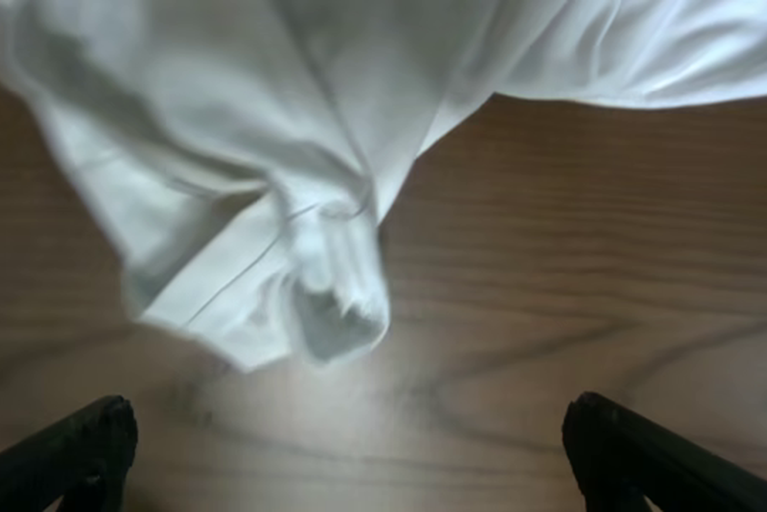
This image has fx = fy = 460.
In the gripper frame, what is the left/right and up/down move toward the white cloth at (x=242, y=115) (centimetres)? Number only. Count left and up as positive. [+3.9, +4.5]
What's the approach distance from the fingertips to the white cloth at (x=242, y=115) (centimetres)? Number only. 10.0
